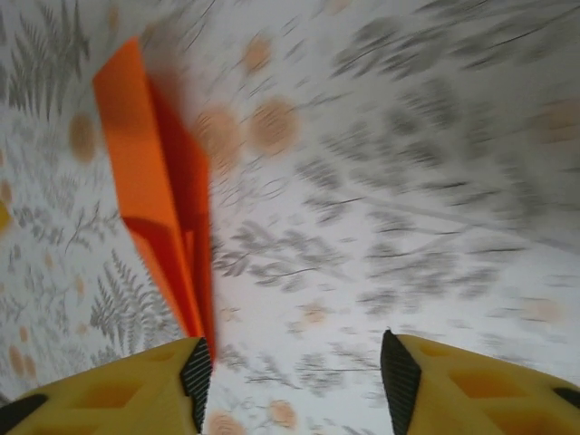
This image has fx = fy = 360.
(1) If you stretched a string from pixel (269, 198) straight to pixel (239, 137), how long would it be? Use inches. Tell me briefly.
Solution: My estimate is 1.5 inches.
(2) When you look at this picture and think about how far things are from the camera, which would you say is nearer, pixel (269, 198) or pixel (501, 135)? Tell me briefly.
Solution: Pixel (501, 135) is closest.
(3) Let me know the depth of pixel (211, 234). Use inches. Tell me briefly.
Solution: Its depth is about 8.5 inches.
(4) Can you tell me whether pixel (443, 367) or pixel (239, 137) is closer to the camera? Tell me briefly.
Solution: Pretty sure it's pixel (443, 367).
